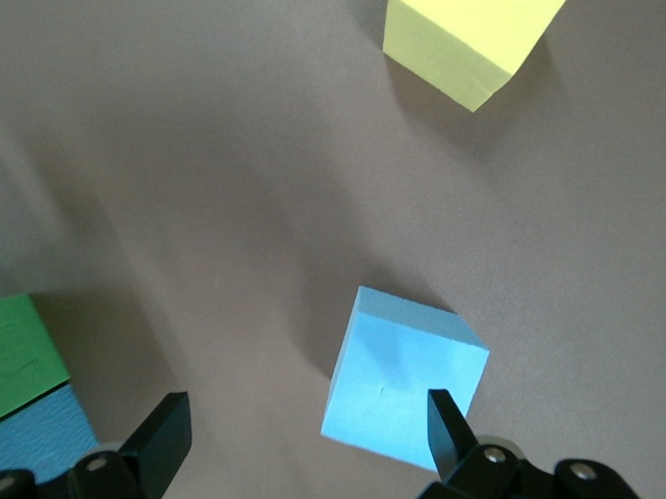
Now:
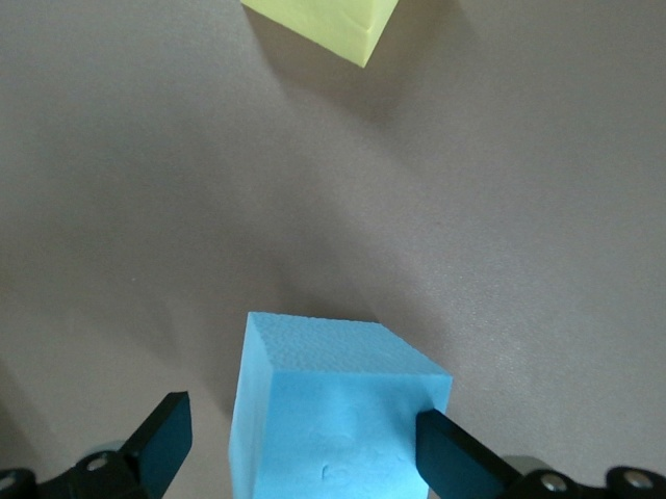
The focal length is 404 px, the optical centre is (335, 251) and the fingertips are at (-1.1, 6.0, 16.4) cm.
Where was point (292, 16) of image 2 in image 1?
[428, 70]
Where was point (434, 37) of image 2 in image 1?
[532, 94]
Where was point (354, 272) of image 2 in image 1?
[443, 271]
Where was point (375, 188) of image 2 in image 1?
[469, 208]
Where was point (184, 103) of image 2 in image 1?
[328, 125]
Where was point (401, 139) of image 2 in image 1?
[495, 172]
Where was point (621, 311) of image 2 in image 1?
[658, 329]
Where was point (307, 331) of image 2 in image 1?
[395, 303]
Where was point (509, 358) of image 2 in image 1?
[559, 355]
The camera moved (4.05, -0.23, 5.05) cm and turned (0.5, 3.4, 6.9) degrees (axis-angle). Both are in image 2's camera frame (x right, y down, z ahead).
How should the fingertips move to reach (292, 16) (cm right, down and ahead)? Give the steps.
In image 1: (428, 70)
Lens distortion: small
Without the rotation = (428, 70) rotated by (-0.5, -3.4, -6.9) degrees = (381, 68)
Disparity in x = 381 - 292 = 89 px
Pixels from centre = 381 - 335 = 46 px
Depth = (focal length * move right - pixels from centre * move ahead) / disparity = (404 * 4.05 - 46 * 5.05) / 89 = (1636.2 - 232.3) / 89 = 1403.9 / 89 = 15.8 cm
Right of the camera = (x - centre x) * depth / focal length = (292 - 335) * 15.8 / 404 = -1.7 cm
Down from the camera = (y - centre y) * depth / focal length = (16 - 251) * 15.8 / 404 = -9.2 cm
Offset = (right, down, depth) - fingertips = (-1.7, -9.2, 15.8) - (-1.1, 6.0, 16.4) = (-0.6, -15.2, -0.6) cm
Between the fingers? no
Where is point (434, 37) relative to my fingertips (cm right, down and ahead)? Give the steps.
In image 1: (532, 94)
Lens distortion: small
Without the rotation = (532, 94) rotated by (-0.5, -3.4, -6.9) degrees = (483, 81)
Disparity in x = 483 - 434 = 49 px
Pixels from centre = 483 - 335 = 148 px
Depth = (focal length * move right - pixels from centre * move ahead) / disparity = (404 * 4.05 - 148 * 5.05) / 49 = (1636.2 - 747.4) / 49 = 888.8 / 49 = 18.1 cm
Right of the camera = (x - centre x) * depth / focal length = (434 - 335) * 18.1 / 404 = 4.4 cm
Down from the camera = (y - centre y) * depth / focal length = (37 - 251) * 18.1 / 404 = -9.6 cm
Offset = (right, down, depth) - fingertips = (4.4, -9.6, 18.1) - (-1.1, 6.0, 16.4) = (5.5, -15.6, 1.7) cm
Between the fingers? no
